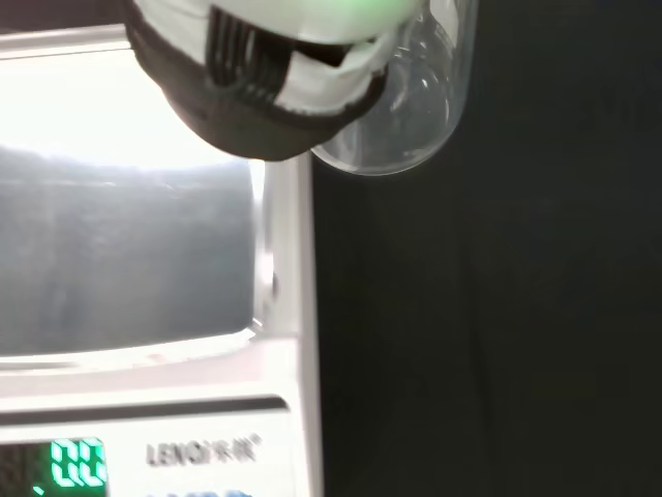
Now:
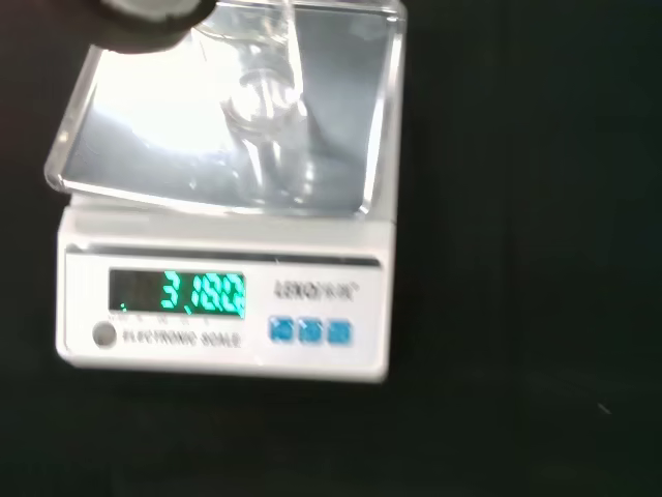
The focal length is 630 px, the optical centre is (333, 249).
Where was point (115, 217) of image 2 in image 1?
out of view
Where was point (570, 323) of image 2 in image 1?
[567, 438]
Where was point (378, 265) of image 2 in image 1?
[283, 406]
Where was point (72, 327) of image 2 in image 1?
out of view
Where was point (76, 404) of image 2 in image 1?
out of view
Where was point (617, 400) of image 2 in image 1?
out of view
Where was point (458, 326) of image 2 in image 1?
[418, 456]
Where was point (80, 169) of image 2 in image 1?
out of view
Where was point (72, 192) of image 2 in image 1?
out of view
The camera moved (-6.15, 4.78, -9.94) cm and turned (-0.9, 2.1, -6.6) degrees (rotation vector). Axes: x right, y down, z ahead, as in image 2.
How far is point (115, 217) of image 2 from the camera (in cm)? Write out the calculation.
Match in image 1: out of view, so can't triangulate
Depth ≈ 36.2 cm
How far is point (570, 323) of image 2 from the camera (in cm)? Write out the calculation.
Match in image 1: (567, 438)
Lens distortion: small
Without the rotation = (567, 438) rotated by (0.9, -2.1, 6.6) degrees = (518, 449)
Shift in y = 449 - 323 = 126 px
Pixels from centre = 449 - 249 = 200 px
Depth = (focal length * move down - pixels from centre * move ahead) / shift = (630 * 4.78 - 200 * (-9.94)) / 126 = (3011.4 - (-1988)) / 126 = 4999.4 / 126 = 39.7 cm
